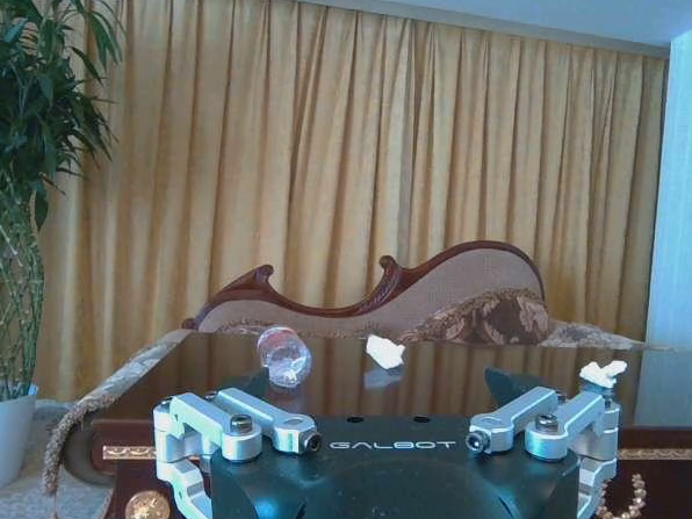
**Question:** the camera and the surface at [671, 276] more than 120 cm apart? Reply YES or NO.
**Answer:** YES.

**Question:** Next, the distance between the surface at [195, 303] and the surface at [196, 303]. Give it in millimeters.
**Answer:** Roughly 7 mm.

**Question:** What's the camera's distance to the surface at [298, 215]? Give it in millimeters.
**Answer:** Roughly 2648 mm.

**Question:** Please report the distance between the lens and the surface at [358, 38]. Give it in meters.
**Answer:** Roughly 2.653 m.

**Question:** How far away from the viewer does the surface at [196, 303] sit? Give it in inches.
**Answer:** Roughly 99.6 in.

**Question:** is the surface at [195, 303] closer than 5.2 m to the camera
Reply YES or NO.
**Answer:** YES.

